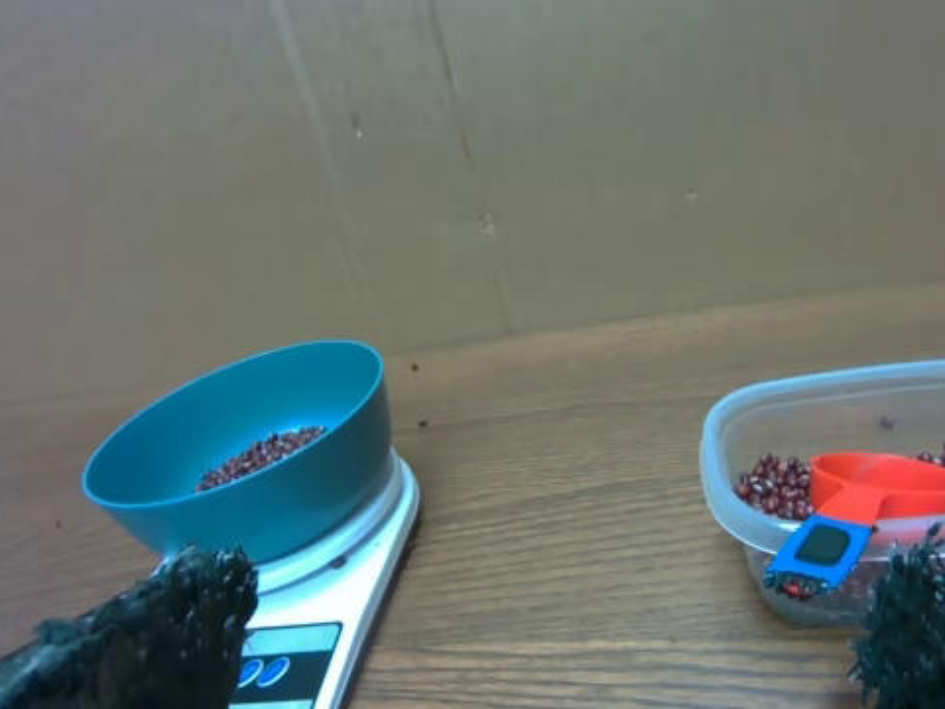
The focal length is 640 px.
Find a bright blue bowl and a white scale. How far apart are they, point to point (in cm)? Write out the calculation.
Bright blue bowl: at (308, 385), depth: about 44.7 cm
White scale: at (325, 583), depth: about 34.2 cm
Offset across the image: about 11.4 cm
Depth offset = 44.7 - 34.2 = 10.5 cm
Total distance = sqrt(offset across the image^2 + depth offset^2) = sqrt(11.4^2 + 10.5^2) = 15.5 cm
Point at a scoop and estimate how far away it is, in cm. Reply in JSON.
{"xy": [869, 485], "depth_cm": 27.7}
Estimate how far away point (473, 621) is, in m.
0.330
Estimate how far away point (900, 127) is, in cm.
52.4
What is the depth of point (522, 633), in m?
0.317
